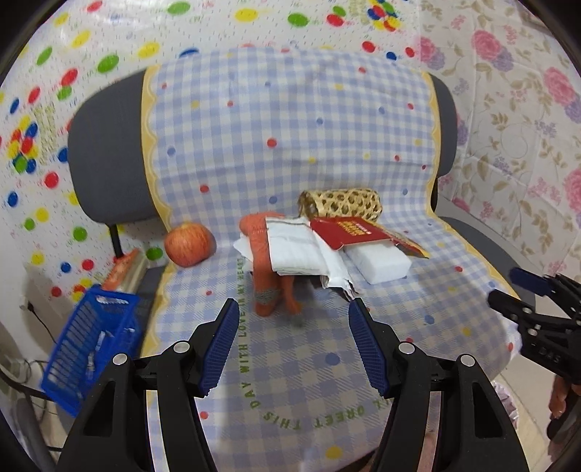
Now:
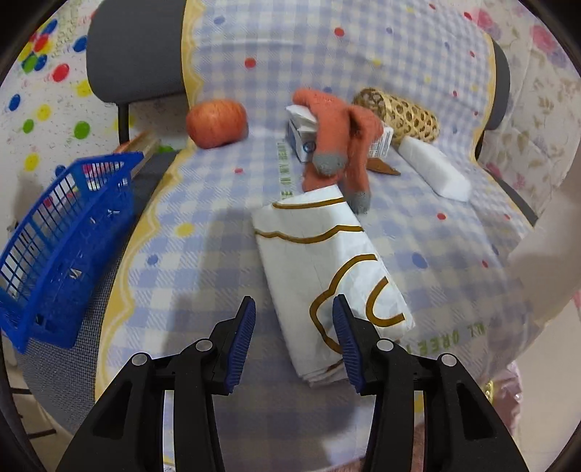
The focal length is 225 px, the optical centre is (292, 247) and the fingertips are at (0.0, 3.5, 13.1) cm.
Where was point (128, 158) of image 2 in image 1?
[129, 298]
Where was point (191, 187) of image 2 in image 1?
[177, 309]
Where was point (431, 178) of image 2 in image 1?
[364, 270]
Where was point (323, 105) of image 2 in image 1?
[257, 244]
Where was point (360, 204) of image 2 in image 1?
[294, 321]
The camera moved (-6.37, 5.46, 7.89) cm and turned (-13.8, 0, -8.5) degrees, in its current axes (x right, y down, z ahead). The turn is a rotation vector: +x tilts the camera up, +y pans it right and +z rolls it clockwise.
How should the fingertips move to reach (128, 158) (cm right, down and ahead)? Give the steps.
In image 1: (129, 298)
Lens distortion: too large to triangulate
Depth ≈ 13.9 cm
Right of the camera ≈ -13.7 cm
Down from the camera ≈ -7.4 cm
Offset = (right, down, depth) − fingertips = (-13.7, -7.4, 13.9) − (0.0, 3.5, 13.1) = (-13.7, -10.9, 0.8) cm
Is that point where the fingertips would close? no
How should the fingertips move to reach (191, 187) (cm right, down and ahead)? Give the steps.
In image 1: (177, 309)
Lens distortion: too large to triangulate
Depth ≈ 20.4 cm
Right of the camera ≈ -10.1 cm
Down from the camera ≈ -6.1 cm
Offset = (right, down, depth) − fingertips = (-10.1, -6.1, 20.4) − (0.0, 3.5, 13.1) = (-10.1, -9.6, 7.3) cm
Is that point where the fingertips would close? no
